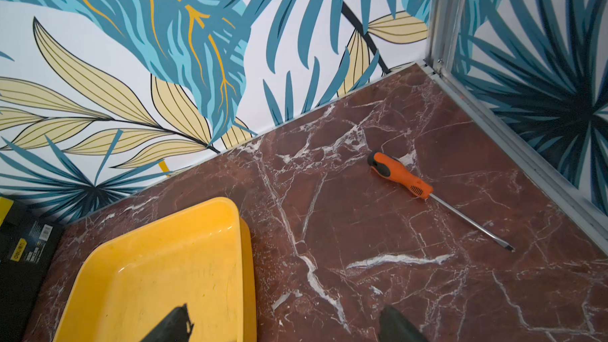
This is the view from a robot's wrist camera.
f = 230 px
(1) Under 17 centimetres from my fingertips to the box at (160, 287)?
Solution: no
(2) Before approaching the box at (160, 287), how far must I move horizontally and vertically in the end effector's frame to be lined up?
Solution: 22.8 centimetres left and 25.4 centimetres down
